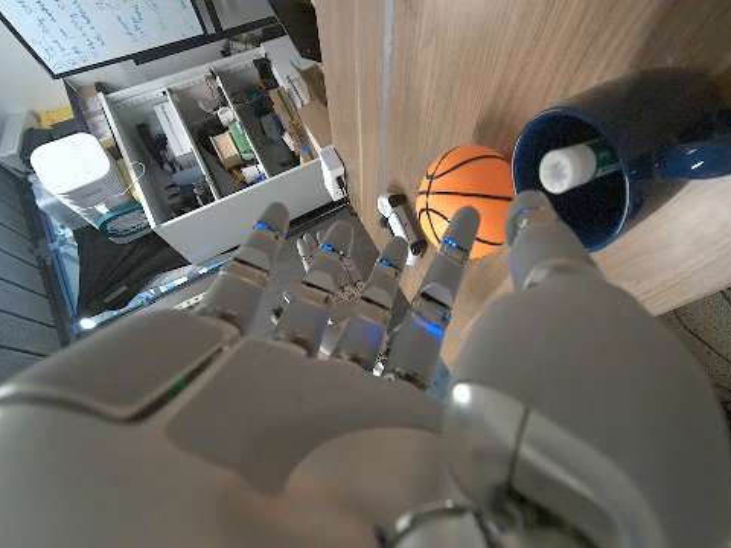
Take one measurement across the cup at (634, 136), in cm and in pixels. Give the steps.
Physical size ≈ 6.5 cm
Edges: (605, 82), (662, 186)
Size in the image = √((662 − 605)² + (186 − 82)²) = 119 px
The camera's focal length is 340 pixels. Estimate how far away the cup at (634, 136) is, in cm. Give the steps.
Depth = focal length × physical size ÷ size in the image = 340 × 6.5 ÷ 119 = 18.6 cm
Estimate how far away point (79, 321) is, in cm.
189.4
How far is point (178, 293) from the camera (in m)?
2.013
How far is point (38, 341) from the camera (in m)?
1.724
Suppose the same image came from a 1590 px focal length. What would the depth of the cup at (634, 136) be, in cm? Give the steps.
Depth = focal length × physical size ÷ size in the image = 1590 × 6.5 ÷ 119 = 86.8 cm
